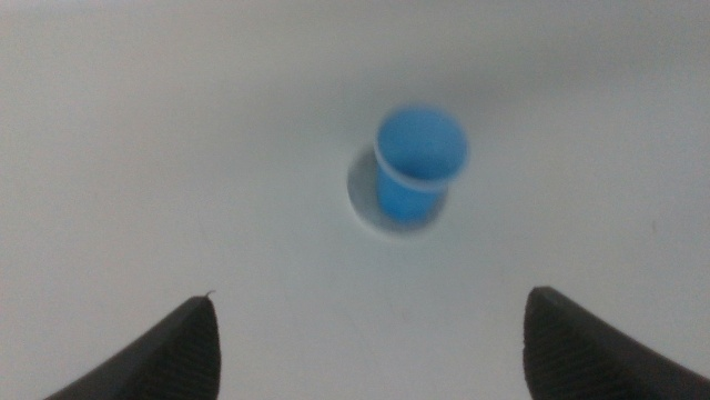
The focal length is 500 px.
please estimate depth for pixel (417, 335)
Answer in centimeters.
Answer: 39.0 centimetres.
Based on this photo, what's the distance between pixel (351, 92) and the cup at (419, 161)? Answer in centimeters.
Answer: 13.6 centimetres.
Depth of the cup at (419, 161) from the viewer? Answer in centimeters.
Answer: 40.3 centimetres.
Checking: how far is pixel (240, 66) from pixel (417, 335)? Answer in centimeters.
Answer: 30.8 centimetres.
